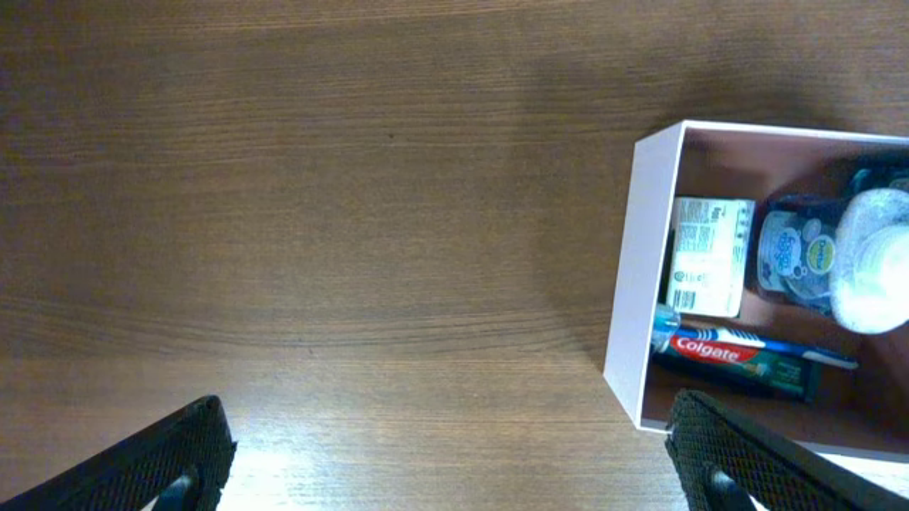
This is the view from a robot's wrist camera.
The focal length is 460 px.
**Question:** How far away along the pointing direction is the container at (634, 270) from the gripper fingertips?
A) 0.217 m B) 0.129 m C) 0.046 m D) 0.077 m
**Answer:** A) 0.217 m

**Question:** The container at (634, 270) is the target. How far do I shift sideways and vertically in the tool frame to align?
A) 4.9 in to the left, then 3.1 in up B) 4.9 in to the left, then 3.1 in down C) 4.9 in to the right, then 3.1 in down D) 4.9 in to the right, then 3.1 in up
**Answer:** C) 4.9 in to the right, then 3.1 in down

